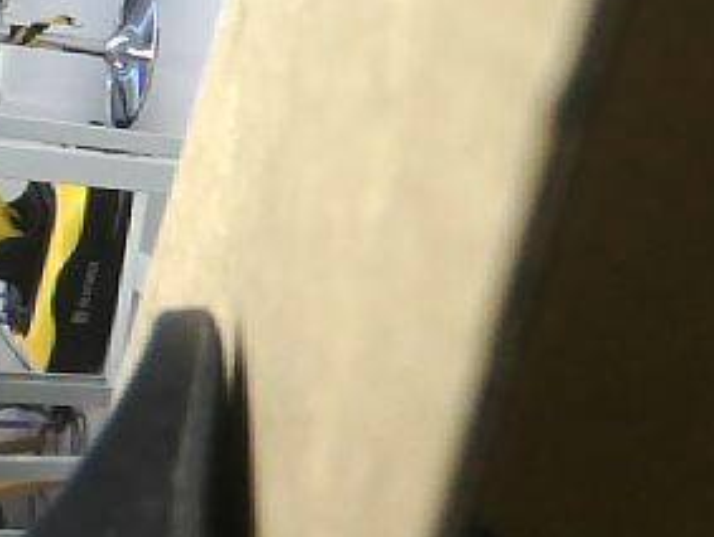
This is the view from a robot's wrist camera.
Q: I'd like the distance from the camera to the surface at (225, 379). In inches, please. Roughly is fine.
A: 4 in.
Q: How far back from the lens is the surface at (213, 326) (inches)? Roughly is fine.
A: 4 in.
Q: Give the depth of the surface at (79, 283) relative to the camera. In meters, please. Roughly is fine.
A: 3.16 m.
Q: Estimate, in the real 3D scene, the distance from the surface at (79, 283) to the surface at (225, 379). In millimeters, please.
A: 3136 mm.
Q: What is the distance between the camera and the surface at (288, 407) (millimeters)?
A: 86 mm.
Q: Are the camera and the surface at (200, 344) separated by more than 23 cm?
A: No.
